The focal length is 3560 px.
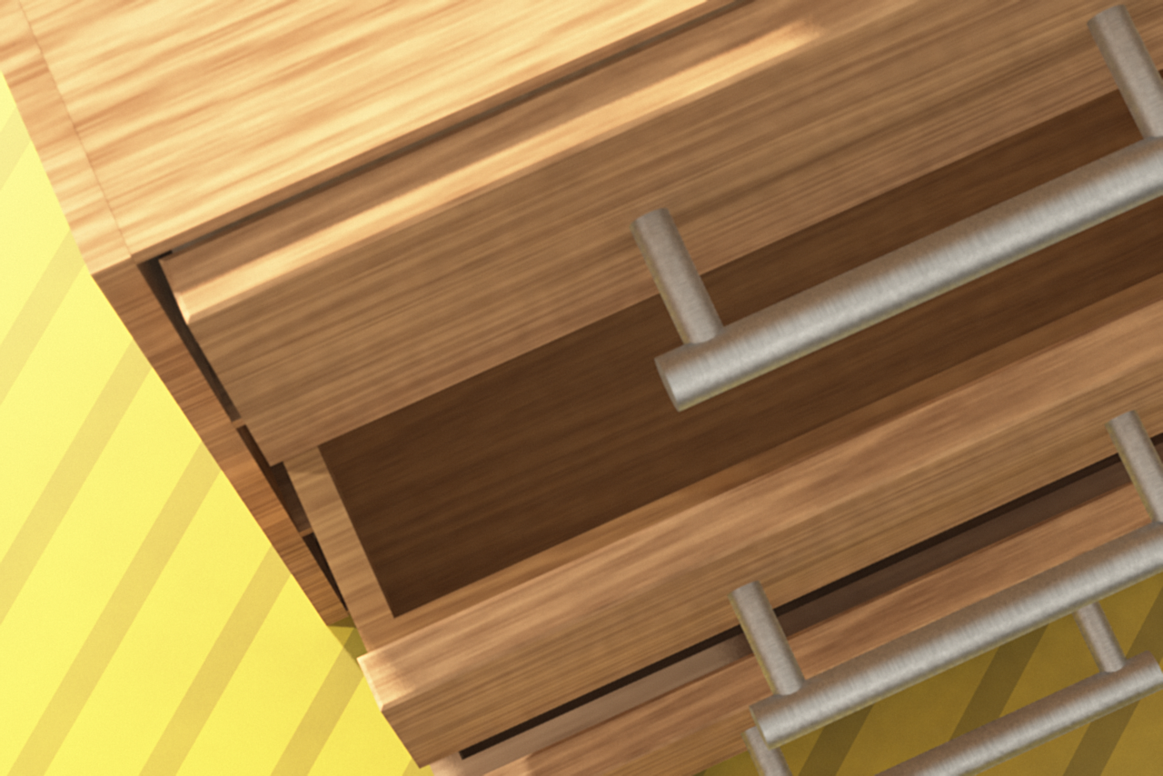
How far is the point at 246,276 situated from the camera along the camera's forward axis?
0.585 meters

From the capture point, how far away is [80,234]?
0.577m

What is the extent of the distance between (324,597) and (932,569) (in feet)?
0.580

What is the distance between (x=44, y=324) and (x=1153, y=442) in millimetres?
326

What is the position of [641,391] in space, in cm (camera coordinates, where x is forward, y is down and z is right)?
(87.7, 0.1, 1.5)

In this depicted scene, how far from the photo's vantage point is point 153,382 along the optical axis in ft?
3.427

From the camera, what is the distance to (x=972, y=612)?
0.792 m

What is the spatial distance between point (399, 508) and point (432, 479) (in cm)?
1.1

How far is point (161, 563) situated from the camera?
1034 mm

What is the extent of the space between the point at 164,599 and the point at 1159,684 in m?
0.289

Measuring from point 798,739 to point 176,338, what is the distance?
1.382 ft

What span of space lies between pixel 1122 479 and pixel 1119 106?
96 mm

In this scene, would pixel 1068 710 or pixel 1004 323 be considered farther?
pixel 1068 710

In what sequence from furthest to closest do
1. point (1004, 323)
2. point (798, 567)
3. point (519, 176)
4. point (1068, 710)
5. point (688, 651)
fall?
1. point (688, 651)
2. point (1068, 710)
3. point (1004, 323)
4. point (798, 567)
5. point (519, 176)

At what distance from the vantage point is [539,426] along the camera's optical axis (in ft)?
2.874

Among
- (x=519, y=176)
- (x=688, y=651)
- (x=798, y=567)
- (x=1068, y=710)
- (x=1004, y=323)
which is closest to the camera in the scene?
(x=519, y=176)

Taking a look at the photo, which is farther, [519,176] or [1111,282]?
[1111,282]

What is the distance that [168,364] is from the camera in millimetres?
655

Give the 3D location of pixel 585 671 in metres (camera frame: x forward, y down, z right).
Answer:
(0.817, 0.065, 0.001)

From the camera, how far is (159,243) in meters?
0.578

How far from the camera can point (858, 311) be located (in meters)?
0.650

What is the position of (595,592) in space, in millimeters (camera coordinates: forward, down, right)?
(727, 42, 3)

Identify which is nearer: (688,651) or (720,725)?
(720,725)
